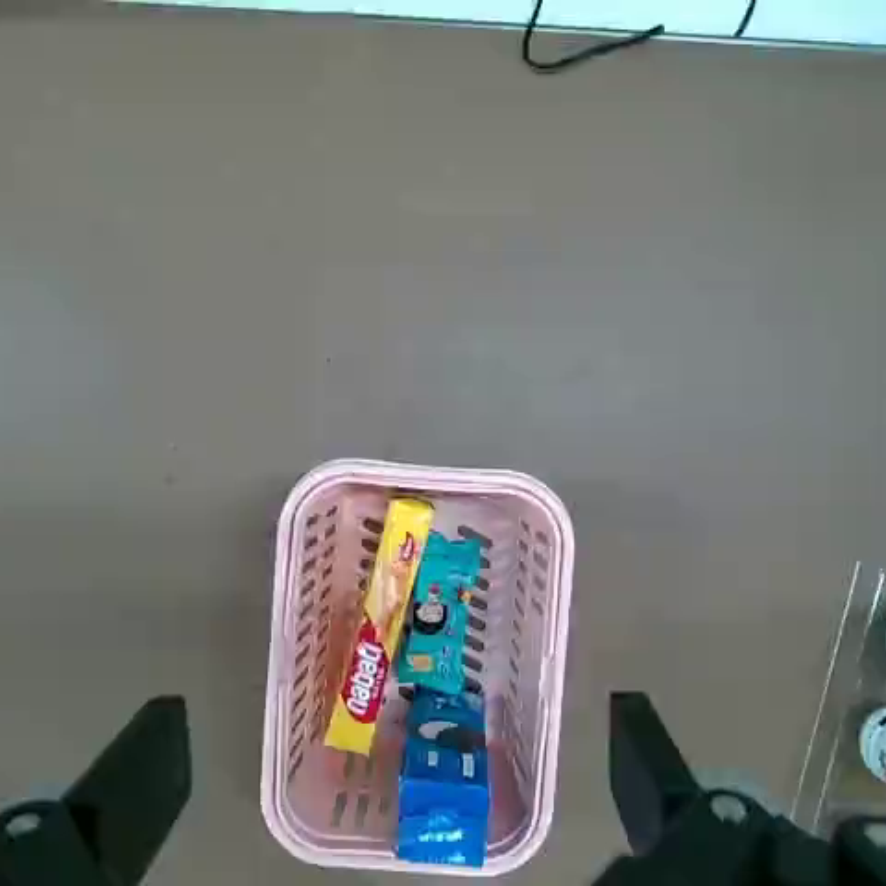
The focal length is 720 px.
Considering only the image's vertical axis, the way the small teal box near (440, 626) lies from the blue cookie pack near (443, 800) is up.
Horizontal side of the yellow-orange pack near (371, 643) where the fingertips appear: right
Sliding the yellow-orange pack near (371, 643) over to the blue cookie pack near (443, 800) would move it in the image in this vertical direction: down.
